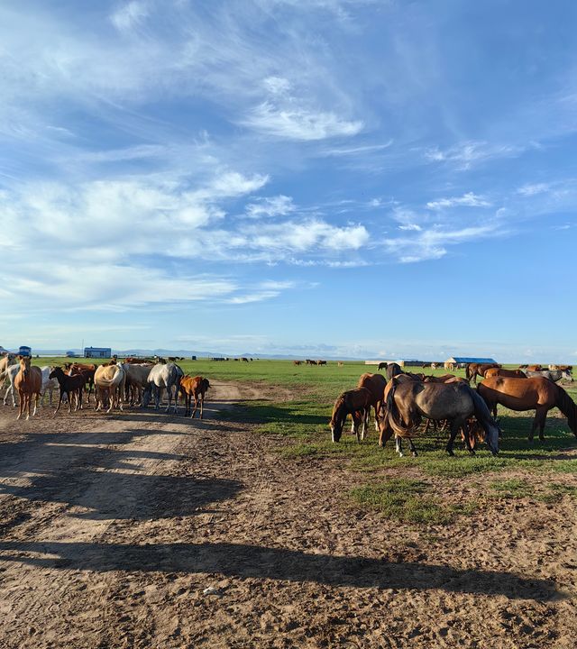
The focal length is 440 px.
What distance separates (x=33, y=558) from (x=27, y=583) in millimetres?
754

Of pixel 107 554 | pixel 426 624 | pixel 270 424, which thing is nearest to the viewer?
pixel 426 624

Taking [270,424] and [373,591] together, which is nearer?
[373,591]

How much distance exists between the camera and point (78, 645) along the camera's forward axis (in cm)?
432

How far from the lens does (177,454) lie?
1245 cm

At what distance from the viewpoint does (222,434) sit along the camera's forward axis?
16.1 m

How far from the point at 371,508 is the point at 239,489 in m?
2.87

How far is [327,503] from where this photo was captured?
8531 mm

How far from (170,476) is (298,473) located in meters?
3.03

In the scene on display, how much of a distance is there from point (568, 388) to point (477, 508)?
38902 mm

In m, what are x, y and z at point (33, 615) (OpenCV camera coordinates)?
(-2.74, 3.13, 4.77)

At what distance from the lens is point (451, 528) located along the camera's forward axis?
721cm

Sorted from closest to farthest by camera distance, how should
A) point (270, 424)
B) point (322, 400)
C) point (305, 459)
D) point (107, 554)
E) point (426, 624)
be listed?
point (426, 624) < point (107, 554) < point (305, 459) < point (270, 424) < point (322, 400)

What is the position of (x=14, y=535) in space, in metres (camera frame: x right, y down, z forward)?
(-4.24, 3.27, 6.88)

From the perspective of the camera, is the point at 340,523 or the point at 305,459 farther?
the point at 305,459

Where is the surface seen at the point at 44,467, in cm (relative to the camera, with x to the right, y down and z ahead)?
(-595, 349, 1084)

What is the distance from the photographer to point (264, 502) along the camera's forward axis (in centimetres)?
857

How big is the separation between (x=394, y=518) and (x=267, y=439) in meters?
8.13

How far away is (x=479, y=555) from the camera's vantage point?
6.23 meters

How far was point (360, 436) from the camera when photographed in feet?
52.9

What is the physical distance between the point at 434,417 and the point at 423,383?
1116 mm

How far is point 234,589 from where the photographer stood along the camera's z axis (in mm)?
5340
